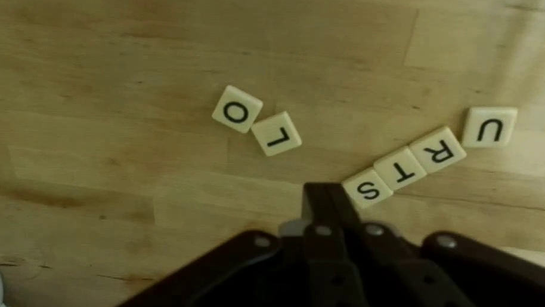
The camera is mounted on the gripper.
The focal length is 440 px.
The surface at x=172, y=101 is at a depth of 0.208m.
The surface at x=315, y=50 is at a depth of 0.188m.
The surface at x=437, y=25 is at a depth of 0.178m.
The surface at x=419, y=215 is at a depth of 0.233m.
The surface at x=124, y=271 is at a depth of 0.283m.
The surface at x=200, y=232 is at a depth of 0.256m.
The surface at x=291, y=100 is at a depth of 0.202m.
